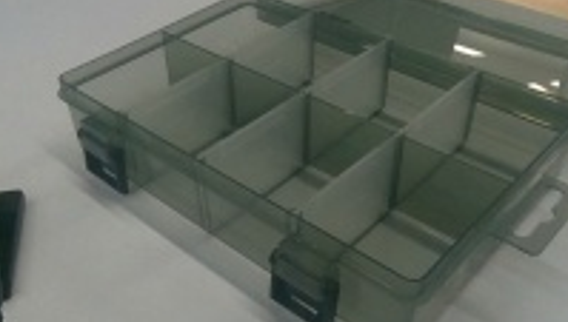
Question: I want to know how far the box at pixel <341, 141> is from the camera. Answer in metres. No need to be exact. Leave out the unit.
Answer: 0.27

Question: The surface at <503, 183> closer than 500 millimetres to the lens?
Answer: Yes.

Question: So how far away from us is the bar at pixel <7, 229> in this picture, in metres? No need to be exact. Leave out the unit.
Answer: 0.25

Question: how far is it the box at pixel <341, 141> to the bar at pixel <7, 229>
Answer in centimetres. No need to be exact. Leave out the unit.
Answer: 15

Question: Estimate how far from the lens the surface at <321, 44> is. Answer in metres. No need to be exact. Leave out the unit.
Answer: 0.34

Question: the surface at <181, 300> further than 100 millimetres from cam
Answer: Yes.

